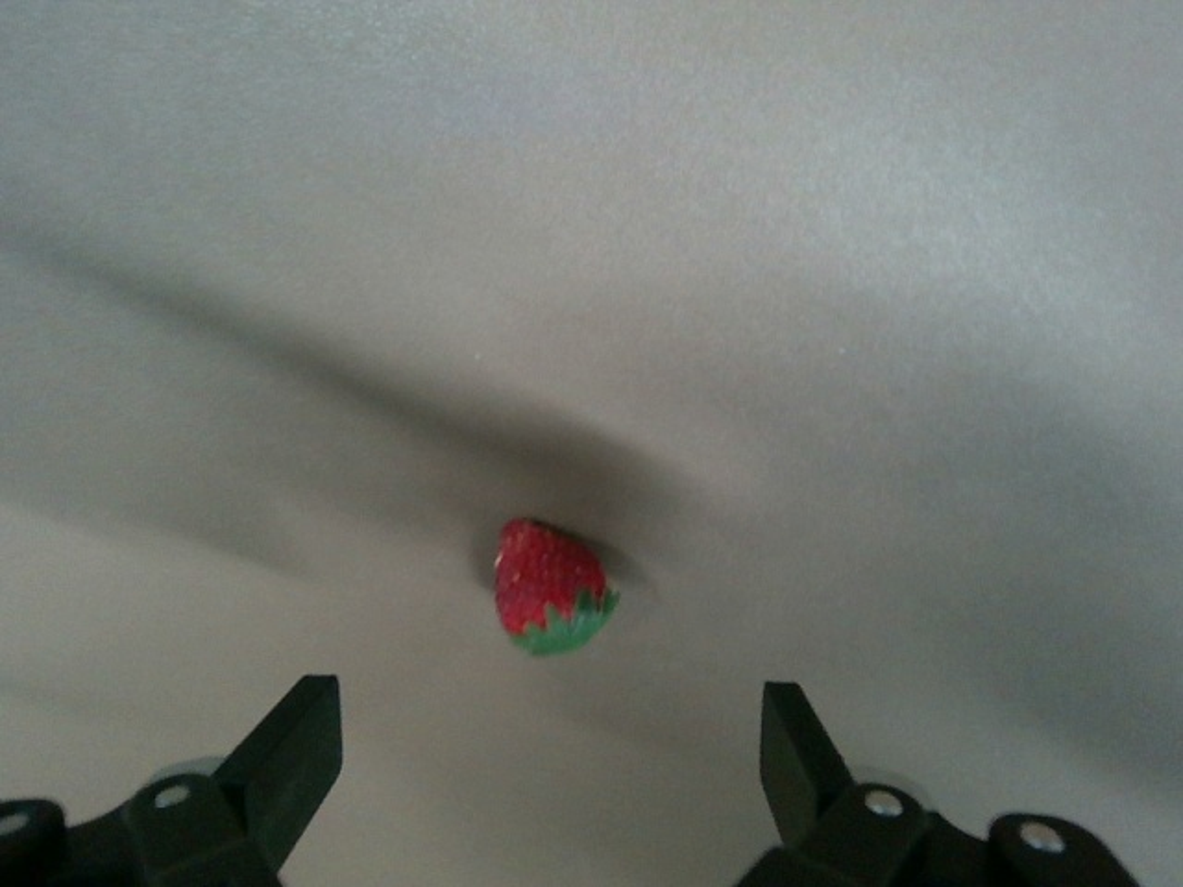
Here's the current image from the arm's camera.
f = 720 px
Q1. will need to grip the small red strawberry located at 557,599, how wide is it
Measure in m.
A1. ~0.030 meters

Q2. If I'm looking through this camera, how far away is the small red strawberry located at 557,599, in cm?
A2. ~18.3 centimeters

